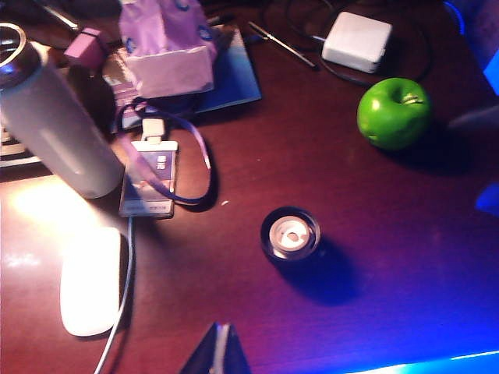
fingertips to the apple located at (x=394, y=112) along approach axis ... 314 mm.
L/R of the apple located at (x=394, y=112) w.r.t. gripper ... Right.
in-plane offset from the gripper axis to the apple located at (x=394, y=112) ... 156 mm right, 36 mm down.
